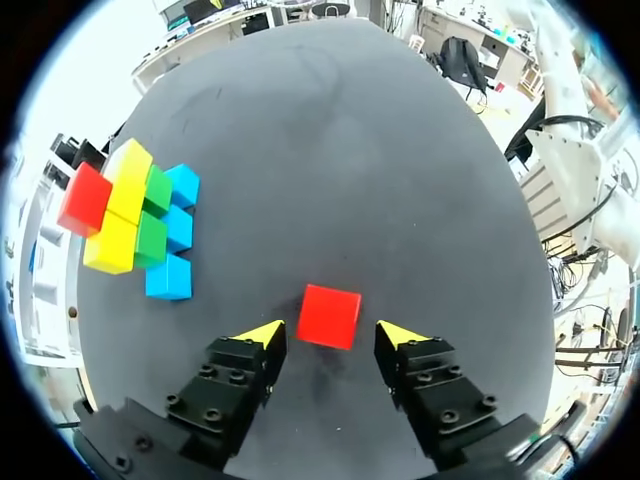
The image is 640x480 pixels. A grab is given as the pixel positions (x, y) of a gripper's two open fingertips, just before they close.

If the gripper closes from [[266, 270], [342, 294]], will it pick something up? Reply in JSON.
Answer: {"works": false, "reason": "finger_hits_object"}

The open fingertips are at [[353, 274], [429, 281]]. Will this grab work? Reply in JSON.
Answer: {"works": false, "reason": "slips"}

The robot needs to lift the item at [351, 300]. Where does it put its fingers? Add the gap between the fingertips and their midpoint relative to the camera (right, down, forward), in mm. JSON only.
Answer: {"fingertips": [[291, 306], [372, 323]], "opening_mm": 53, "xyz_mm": [1, 45, 127]}

